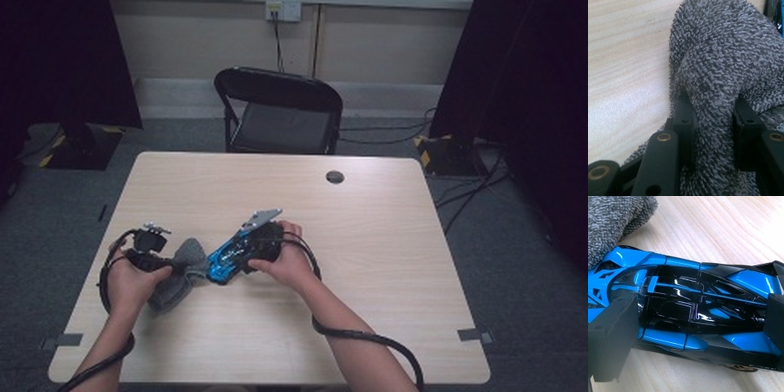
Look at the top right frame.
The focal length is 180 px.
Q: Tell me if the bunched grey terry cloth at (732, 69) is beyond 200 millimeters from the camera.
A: No.
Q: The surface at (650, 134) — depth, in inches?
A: 4.7 inches.
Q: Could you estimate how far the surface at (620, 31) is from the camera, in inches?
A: 5.2 inches.
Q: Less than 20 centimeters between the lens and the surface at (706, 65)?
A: Yes.
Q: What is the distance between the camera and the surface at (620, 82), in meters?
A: 0.124 meters.
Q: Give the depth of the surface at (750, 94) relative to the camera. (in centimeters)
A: 8.6 centimeters.
